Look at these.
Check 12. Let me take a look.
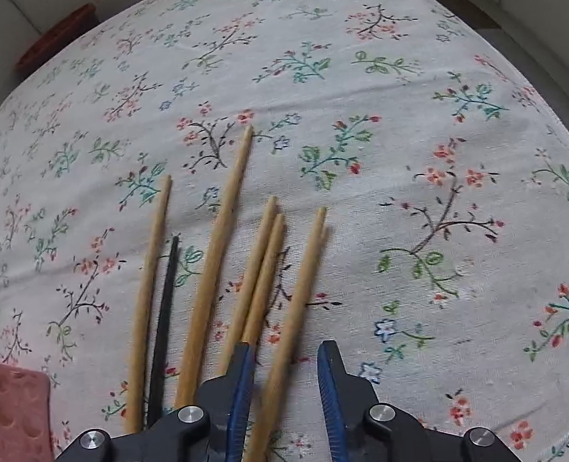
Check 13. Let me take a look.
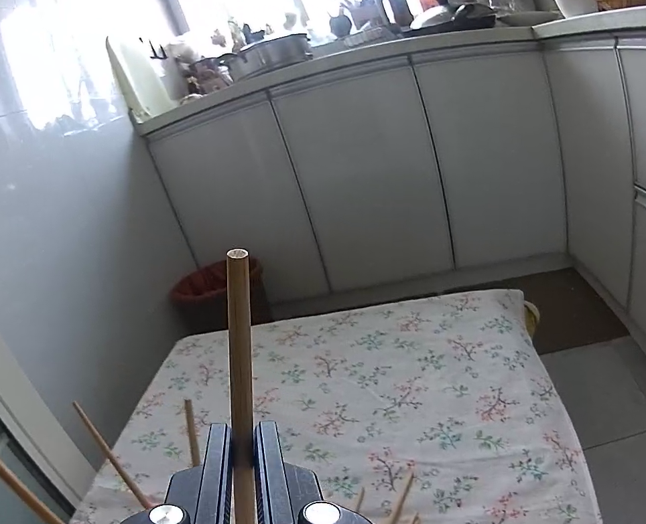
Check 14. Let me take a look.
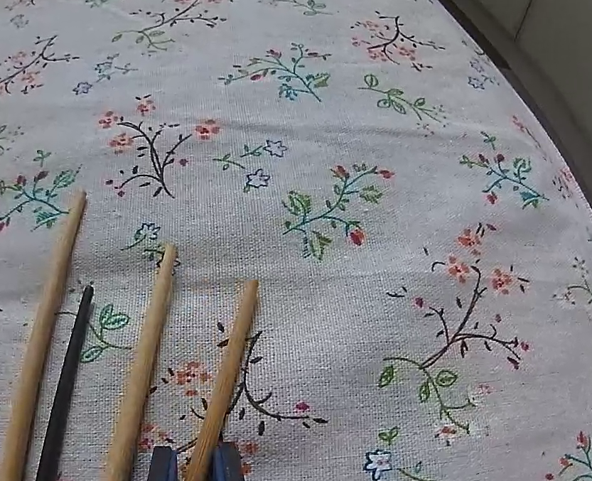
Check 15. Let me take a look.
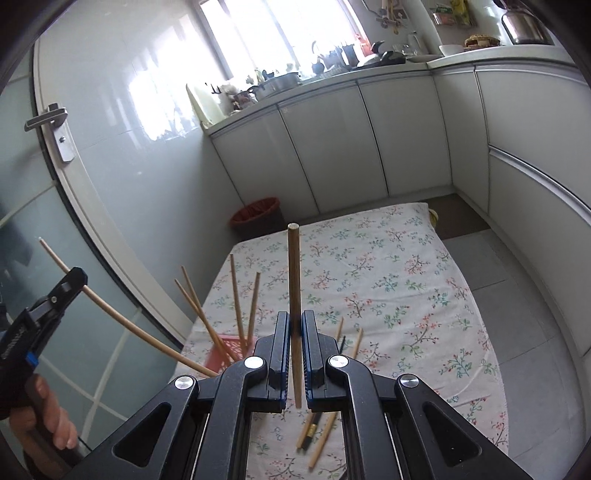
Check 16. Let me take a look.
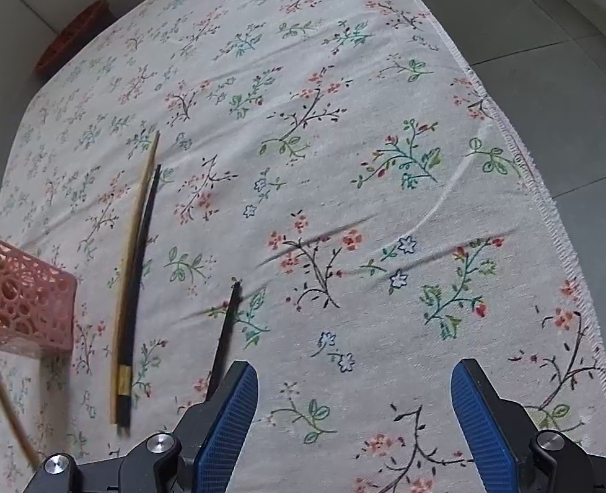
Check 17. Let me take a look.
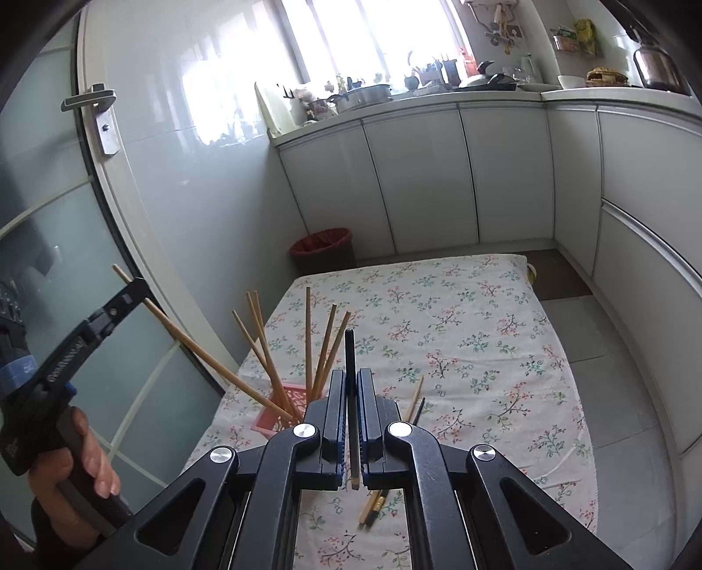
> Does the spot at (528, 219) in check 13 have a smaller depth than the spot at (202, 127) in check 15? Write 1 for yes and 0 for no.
0
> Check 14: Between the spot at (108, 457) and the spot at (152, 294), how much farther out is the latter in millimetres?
29 mm
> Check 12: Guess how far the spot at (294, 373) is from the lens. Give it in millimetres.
120 mm
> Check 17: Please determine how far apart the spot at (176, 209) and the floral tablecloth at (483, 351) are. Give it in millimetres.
746 mm
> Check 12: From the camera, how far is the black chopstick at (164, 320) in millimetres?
145 mm
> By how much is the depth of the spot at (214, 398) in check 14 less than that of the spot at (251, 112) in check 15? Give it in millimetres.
802 mm
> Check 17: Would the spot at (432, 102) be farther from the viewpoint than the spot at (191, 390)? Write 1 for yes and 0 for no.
1
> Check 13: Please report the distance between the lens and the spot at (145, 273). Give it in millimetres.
997 mm
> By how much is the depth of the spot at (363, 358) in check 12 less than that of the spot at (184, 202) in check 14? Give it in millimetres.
40 mm
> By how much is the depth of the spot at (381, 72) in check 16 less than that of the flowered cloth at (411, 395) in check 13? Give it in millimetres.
259 mm
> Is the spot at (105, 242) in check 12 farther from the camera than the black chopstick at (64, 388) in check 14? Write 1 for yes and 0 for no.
1
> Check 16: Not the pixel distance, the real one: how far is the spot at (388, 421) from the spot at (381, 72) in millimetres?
209 mm
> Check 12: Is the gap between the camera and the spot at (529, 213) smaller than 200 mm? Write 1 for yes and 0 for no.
1
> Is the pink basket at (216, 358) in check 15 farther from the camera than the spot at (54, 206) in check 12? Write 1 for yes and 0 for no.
1
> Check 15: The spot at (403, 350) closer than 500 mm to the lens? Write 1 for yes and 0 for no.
1
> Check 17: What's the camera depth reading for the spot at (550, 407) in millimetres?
274 mm
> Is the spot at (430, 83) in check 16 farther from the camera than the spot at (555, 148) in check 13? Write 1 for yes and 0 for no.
0
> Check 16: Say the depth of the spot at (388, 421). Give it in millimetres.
155 mm
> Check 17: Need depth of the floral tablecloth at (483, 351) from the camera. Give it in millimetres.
398 mm
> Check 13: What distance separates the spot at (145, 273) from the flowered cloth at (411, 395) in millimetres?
775 mm
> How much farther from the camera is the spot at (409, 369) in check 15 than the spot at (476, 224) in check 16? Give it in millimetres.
98 mm
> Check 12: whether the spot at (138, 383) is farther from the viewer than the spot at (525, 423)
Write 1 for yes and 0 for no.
1
